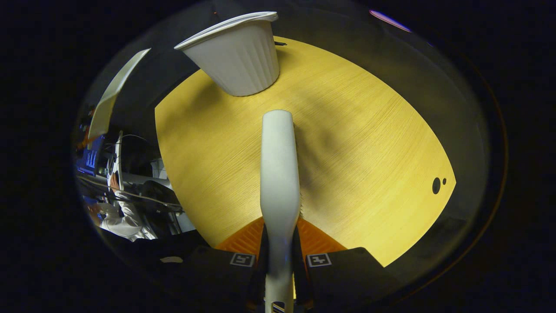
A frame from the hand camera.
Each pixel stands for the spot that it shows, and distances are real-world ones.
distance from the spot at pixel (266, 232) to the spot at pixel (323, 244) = 2.0 inches.
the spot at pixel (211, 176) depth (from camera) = 9.3 inches.
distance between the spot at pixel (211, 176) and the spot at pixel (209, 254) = 7.8 inches.
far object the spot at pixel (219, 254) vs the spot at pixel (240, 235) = The spot at pixel (240, 235).
